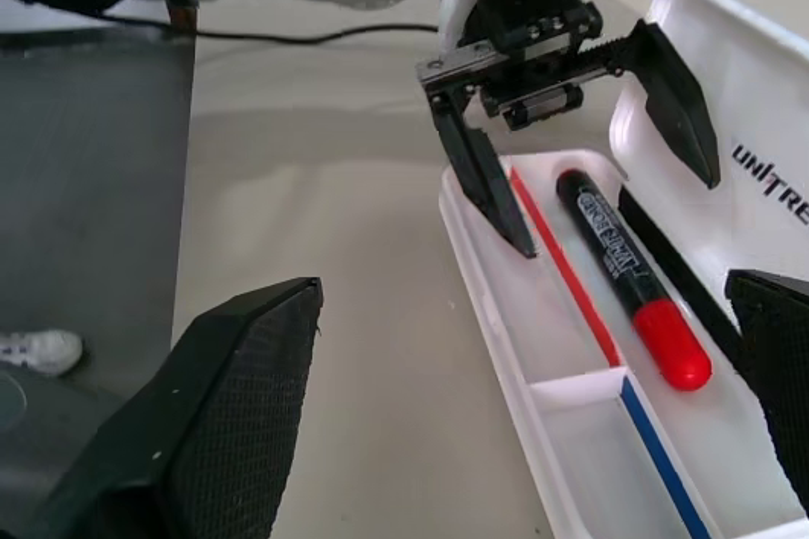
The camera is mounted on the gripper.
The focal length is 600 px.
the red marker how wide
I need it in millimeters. roughly 18 millimeters
